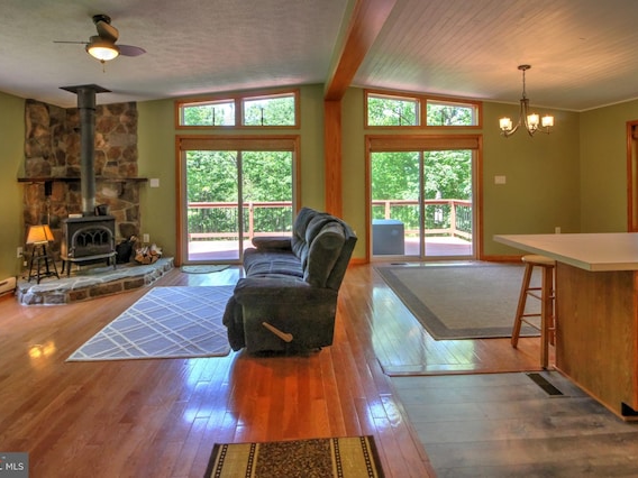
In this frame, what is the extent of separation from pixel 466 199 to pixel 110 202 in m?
5.60

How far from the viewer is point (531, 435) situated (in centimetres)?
207

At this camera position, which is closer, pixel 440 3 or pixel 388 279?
pixel 440 3

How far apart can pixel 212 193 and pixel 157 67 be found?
90.0 inches

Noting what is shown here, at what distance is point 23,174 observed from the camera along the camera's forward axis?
535 centimetres

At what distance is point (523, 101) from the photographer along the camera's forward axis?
5112 millimetres

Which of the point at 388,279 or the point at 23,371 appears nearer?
the point at 23,371

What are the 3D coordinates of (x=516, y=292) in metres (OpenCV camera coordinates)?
(2.18, 0.59, 4.92)

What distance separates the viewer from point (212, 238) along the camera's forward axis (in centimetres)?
692

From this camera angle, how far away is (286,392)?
2.53 meters

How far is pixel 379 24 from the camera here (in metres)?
3.46

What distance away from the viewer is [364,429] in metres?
2.13

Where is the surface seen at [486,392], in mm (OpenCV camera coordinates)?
(955, 873, 2522)

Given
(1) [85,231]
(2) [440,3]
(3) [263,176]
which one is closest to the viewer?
(2) [440,3]

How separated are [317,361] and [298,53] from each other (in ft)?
11.9

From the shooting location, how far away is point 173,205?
668 centimetres

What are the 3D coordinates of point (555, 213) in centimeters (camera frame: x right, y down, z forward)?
(387, -41, 729)

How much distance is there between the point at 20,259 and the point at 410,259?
18.1ft

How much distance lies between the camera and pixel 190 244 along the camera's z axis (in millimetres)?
6874

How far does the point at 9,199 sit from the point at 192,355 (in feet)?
12.0

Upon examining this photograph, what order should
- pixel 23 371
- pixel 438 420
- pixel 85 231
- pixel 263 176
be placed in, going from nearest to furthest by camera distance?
pixel 438 420, pixel 23 371, pixel 85 231, pixel 263 176

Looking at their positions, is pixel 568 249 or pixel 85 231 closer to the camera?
pixel 568 249

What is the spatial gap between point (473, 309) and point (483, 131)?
3.90m
